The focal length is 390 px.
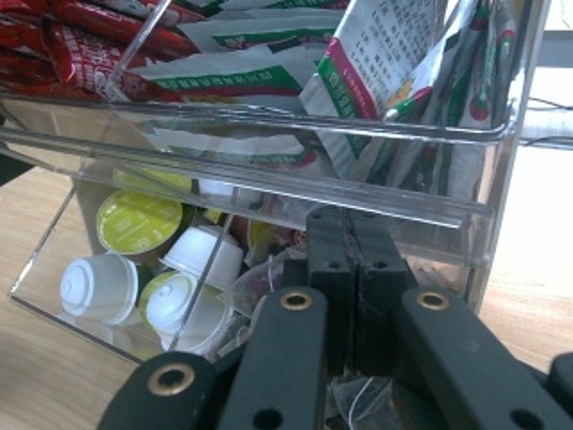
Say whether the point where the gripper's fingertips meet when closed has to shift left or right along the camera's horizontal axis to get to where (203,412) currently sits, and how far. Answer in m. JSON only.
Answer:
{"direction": "left", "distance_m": 0.026}

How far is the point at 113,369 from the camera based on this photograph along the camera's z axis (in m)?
0.291

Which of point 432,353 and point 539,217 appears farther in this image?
point 539,217

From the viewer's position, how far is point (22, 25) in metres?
0.141

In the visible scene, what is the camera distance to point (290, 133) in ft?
0.392

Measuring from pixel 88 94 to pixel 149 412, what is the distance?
12.5 cm

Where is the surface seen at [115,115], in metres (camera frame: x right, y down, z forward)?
(-0.061, -0.035, 0.141)

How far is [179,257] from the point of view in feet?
0.769

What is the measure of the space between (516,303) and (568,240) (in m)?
0.087

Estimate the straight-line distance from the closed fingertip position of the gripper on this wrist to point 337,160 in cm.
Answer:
4.1

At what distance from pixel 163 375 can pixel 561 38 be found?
2120 millimetres

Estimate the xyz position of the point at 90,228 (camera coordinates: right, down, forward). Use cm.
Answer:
(-13.8, 0.9, 28.1)

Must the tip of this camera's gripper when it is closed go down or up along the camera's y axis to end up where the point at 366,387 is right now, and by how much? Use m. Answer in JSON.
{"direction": "down", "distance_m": 0.076}

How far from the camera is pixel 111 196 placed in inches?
10.59

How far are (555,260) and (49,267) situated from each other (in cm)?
37.3

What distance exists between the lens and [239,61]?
0.424 feet

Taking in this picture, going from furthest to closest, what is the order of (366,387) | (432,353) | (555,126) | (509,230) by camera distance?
(555,126) → (509,230) → (366,387) → (432,353)

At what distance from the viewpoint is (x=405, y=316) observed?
0.220 feet

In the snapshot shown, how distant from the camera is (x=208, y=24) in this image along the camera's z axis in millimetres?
156

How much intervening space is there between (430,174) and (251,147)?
0.219 feet

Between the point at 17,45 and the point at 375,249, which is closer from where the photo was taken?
the point at 375,249

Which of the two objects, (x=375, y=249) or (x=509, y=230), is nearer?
(x=375, y=249)

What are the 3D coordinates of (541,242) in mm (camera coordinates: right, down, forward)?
(214, 23, 314)

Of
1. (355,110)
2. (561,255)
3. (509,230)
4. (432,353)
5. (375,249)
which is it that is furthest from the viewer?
(509,230)

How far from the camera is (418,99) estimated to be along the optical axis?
0.107 metres

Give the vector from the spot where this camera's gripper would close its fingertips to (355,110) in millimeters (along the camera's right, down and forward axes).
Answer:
(9, -42, 19)

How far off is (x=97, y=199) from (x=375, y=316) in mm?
257
